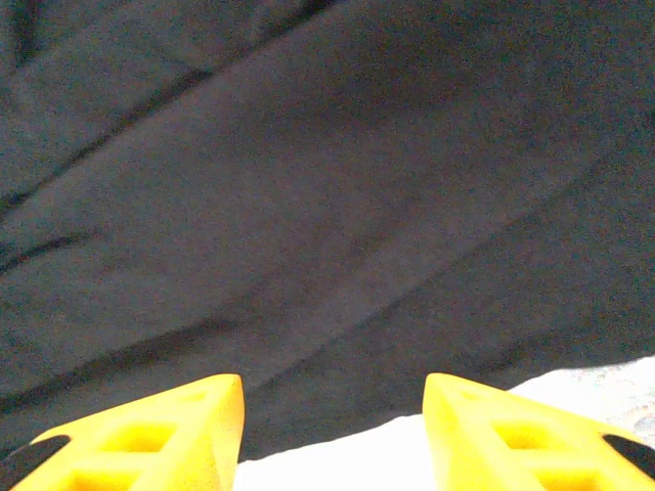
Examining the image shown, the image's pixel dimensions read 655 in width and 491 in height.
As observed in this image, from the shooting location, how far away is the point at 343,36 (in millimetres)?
170

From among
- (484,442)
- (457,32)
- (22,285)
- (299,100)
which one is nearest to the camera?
(484,442)

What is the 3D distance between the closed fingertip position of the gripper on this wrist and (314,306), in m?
0.104

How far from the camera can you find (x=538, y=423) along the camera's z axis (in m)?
0.069

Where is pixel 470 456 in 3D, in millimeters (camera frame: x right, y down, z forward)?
(23, 35, 65)

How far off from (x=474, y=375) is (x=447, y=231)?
2.71 inches

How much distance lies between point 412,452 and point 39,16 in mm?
291

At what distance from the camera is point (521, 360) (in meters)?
0.178

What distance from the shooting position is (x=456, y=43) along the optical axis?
16.0 cm

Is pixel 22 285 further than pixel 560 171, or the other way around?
pixel 22 285

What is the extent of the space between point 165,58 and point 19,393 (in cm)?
23.3

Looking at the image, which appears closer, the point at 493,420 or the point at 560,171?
the point at 493,420

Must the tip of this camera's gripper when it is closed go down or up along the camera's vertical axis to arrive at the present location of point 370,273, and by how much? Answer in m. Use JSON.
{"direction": "up", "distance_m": 0.021}

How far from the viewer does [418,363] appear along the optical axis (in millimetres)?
190

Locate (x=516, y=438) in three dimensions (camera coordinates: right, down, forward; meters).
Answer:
(0.033, 0.035, 0.072)

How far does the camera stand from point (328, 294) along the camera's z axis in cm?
19.4

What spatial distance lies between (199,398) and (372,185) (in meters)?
0.124

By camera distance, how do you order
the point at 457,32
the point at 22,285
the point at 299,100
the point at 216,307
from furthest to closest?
the point at 22,285
the point at 216,307
the point at 299,100
the point at 457,32

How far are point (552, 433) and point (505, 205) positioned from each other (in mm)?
117

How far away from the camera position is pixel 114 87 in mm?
200

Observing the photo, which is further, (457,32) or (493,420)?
(457,32)

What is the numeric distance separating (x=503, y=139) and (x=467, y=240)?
0.044 metres

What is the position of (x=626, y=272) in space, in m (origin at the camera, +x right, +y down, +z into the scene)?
(0.120, 0.012, 0.161)

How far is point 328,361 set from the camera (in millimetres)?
201

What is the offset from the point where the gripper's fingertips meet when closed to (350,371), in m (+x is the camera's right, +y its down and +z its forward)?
(0.009, 0.029, 0.105)

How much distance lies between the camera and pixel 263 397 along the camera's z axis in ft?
0.702

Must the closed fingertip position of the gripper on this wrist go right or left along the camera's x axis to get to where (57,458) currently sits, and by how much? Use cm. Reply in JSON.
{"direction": "left", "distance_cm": 4.0}
